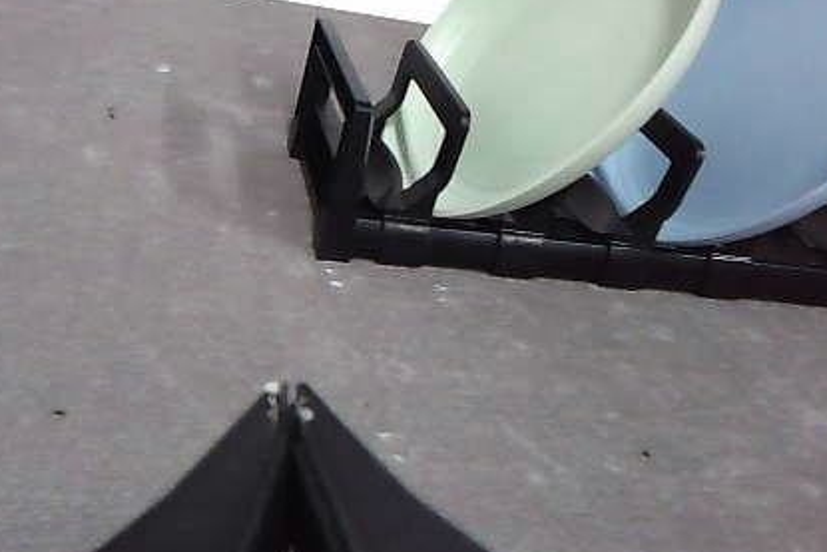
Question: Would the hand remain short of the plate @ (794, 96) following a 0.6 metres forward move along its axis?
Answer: no

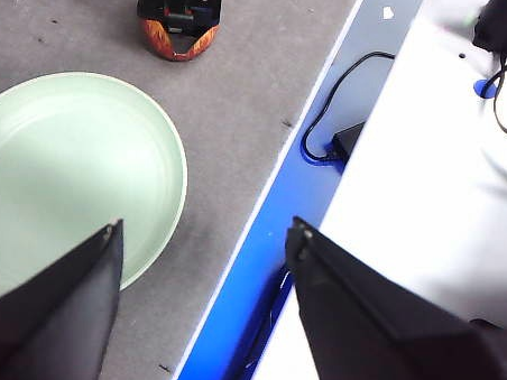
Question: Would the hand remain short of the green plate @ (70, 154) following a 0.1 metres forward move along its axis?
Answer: yes

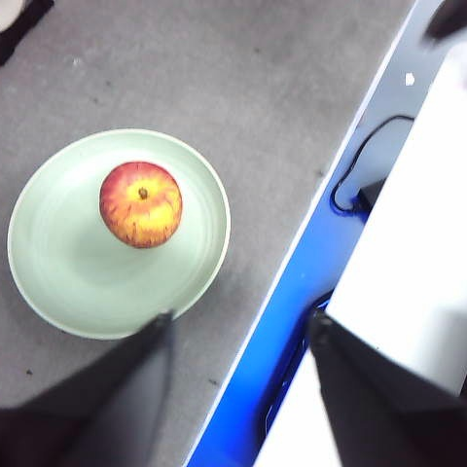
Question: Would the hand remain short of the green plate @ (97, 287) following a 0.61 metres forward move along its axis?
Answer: no

